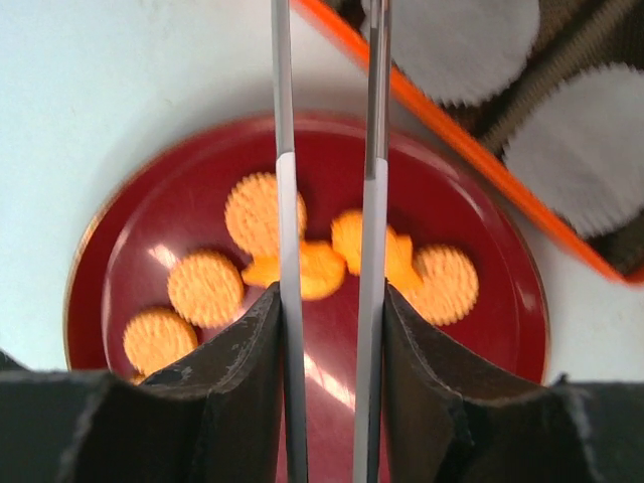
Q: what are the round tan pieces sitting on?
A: the dark red plate
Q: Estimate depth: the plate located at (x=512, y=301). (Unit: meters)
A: 0.273
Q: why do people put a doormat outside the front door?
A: So people can wipe dirt off their shoes before coming in.
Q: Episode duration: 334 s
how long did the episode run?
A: 334 s
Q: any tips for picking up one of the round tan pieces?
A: grip gently by the edges, it may crumble
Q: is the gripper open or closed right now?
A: It's open, with a clear gap between the two fingers.
